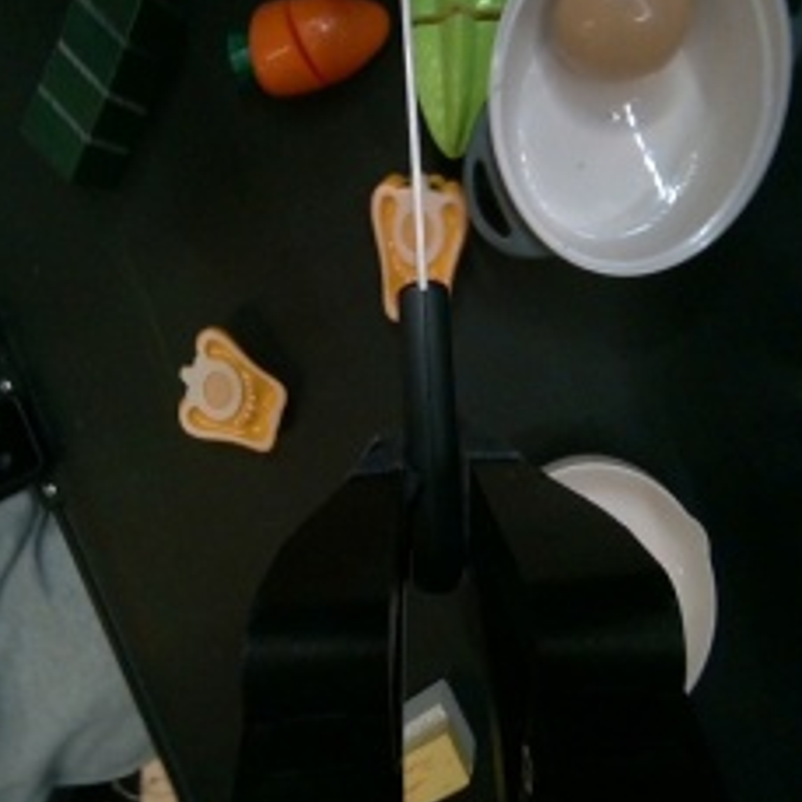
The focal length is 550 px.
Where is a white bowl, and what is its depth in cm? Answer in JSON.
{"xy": [653, 106], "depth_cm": 27.1}
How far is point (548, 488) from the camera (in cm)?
10.0
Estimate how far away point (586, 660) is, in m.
0.07
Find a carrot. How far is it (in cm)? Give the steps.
Position in the image: (323, 43)
Endpoints: (251, 54), (389, 26)
Apparent size = √((389 − 251)² + (54 − 26)²) = 141 px
Physical size ≈ 7.0 cm
Depth = focal length × physical size ÷ apparent size = 550 × 7.0 ÷ 141 = 27.3 cm
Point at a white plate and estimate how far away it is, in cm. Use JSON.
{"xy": [677, 548], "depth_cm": 26.7}
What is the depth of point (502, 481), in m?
0.10
